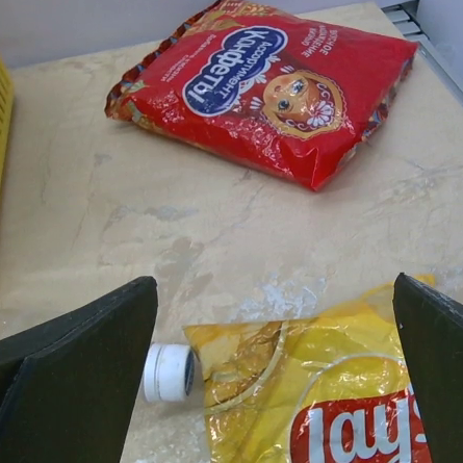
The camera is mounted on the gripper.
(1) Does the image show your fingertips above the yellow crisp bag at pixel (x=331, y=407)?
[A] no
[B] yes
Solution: B
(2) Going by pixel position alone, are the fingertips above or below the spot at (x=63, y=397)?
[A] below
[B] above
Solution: B
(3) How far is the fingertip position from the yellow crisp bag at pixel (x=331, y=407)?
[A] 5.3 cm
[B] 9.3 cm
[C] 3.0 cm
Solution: B
